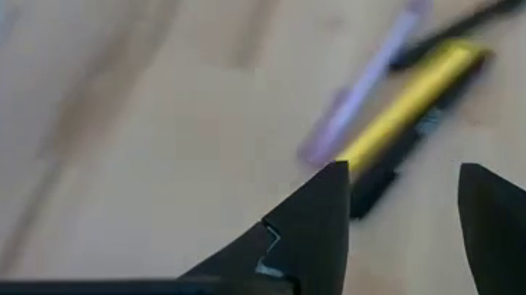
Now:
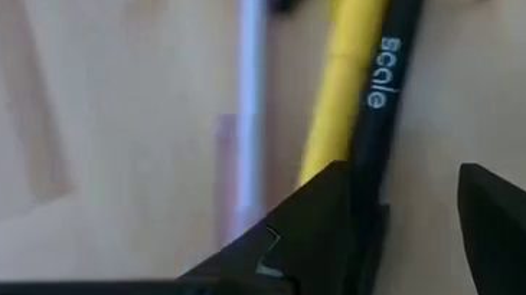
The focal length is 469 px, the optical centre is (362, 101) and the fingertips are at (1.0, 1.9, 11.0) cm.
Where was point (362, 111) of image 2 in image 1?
[411, 125]
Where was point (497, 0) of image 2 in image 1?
[481, 126]
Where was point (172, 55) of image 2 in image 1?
[331, 52]
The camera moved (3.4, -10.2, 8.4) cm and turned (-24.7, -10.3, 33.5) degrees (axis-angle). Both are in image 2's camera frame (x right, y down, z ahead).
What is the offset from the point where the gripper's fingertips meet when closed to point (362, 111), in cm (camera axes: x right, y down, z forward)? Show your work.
In image 1: (411, 125)
Lens distortion: small
With the camera's turn undone = (411, 125) rotated by (24.7, 10.3, -33.5) degrees = (446, -141)
Shift in y = -141 - 111 = -252 px
Pixels from centre = -141 - 101 = -242 px
Depth = (focal length × move down - pixels from centre × move ahead) / shift = (469 × (-10.2) - (-242) × 8.4) / (-252) = (-4783.8 - (-2032.8)) / (-252) = -2751 / (-252) = 10.9 cm
Right of the camera = (x - centre x) × depth / focal length = (362 - 362) × 10.9 / 469 = 0.0 cm
Down from the camera = (y - centre y) × depth / focal length = (111 - 101) × 10.9 / 469 = 0.2 cm
From the fingertips = (right, down, depth) - fingertips = (0.0, 0.2, 10.9) - (1.0, 1.9, 11.0) = (-1.0, -1.7, -0.1) cm
If I closed now, would that point be between the fingertips? maybe
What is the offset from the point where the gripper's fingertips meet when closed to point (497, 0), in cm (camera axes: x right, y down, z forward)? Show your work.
In image 1: (481, 126)
Lens distortion: small
With the camera's turn undone = (481, 126) rotated by (24.7, 10.3, -33.5) degrees = (519, -193)
Shift in y = -193 - 0 = -193 px
Pixels from centre = -193 - 101 = -294 px
Depth = (focal length × move down - pixels from centre × move ahead) / shift = (469 × (-10.2) - (-294) × 8.4) / (-193) = (-4783.8 - (-2469.6)) / (-193) = -2314.2 / (-193) = 12.0 cm
Right of the camera = (x - centre x) × depth / focal length = (497 - 362) × 12.0 / 469 = 3.5 cm
Down from the camera = (y - centre y) × depth / focal length = (0 - 101) × 12.0 / 469 = -2.6 cm
From the fingertips = (right, down, depth) - fingertips = (3.5, -2.6, 12.0) - (1.0, 1.9, 11.0) = (2.5, -4.5, 1.0) cm
If I closed now, would that point be between the fingertips? no
